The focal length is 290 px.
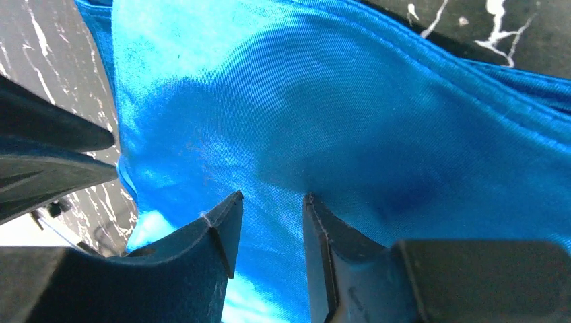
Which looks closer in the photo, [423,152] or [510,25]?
[510,25]

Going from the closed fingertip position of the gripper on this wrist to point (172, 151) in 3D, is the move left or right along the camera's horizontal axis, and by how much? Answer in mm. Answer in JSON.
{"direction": "left", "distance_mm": 66}

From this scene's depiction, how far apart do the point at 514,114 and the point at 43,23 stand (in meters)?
0.292

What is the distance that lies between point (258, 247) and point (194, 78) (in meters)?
0.116

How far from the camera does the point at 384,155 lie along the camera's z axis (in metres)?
0.114

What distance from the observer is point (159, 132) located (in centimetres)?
18.2

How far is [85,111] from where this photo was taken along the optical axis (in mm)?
247

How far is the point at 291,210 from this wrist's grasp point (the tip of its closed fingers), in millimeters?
18

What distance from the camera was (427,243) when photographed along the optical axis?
34 millimetres

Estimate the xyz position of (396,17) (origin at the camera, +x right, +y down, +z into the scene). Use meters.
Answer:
(0.035, -0.047, 0.093)

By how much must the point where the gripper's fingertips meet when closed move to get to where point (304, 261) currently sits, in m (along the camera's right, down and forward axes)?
(0.019, 0.042, 0.030)

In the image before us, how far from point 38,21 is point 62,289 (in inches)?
10.69

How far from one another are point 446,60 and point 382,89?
21 mm

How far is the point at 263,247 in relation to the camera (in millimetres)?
195

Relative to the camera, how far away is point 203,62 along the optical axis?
5.45 inches

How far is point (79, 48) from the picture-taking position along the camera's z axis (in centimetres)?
20.5

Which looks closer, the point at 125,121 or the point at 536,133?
the point at 536,133

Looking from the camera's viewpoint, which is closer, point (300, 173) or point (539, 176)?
point (539, 176)

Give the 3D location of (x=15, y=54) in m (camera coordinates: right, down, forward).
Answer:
(-0.249, -0.102, 0.266)

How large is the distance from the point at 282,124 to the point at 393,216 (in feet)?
0.209

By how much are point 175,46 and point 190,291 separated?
120 millimetres

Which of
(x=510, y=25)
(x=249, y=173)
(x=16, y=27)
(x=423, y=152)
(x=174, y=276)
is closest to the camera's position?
(x=174, y=276)

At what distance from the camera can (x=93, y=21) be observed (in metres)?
0.167

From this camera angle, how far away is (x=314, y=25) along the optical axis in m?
0.103

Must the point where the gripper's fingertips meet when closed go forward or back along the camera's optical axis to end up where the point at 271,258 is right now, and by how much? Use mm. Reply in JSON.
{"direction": "forward", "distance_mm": 48}

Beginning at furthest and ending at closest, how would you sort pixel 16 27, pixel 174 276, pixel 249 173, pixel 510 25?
pixel 16 27, pixel 249 173, pixel 510 25, pixel 174 276

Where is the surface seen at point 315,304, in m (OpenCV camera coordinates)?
(0.010, 0.047, 0.098)
